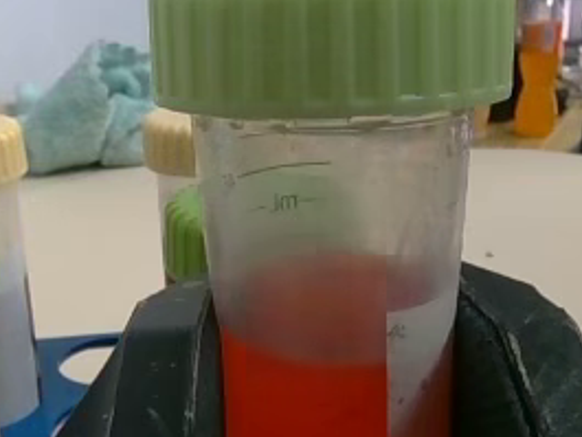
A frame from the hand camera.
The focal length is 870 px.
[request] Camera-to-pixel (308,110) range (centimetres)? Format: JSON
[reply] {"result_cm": 7.0}
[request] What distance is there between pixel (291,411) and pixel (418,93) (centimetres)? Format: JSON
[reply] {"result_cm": 3.1}
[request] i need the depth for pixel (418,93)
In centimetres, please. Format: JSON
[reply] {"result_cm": 7.0}
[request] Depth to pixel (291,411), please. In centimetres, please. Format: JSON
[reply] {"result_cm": 8.0}
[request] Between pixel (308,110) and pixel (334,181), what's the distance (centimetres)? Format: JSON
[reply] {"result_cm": 0.7}
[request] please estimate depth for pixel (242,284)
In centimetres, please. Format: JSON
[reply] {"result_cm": 8.0}
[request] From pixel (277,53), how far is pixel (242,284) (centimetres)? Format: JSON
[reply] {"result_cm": 2.2}
